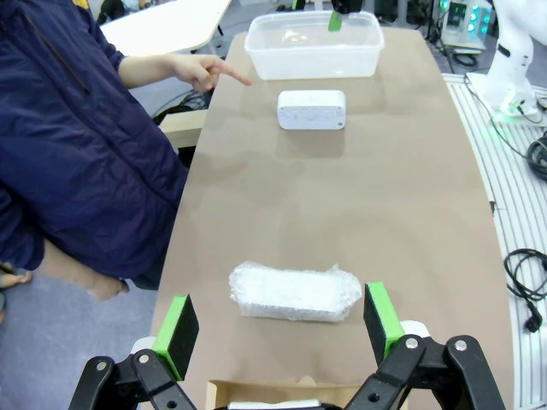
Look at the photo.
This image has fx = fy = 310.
Let me know the length of the unwrapped clock @ (312, 110).
A) 69 millimetres
B) 134 millimetres
Answer: B
Can you tell me which is farther away, the unwrapped clock @ (312, 110) or the cardboard box?
A) the cardboard box
B) the unwrapped clock
Answer: B
Let's figure out how wide the unwrapped clock @ (312, 110) is.
A) 45 millimetres
B) 80 millimetres
Answer: B
Need depth of the wrapped clock @ (295, 293) from the camera.
A) 261 millimetres
B) 392 millimetres
Answer: B
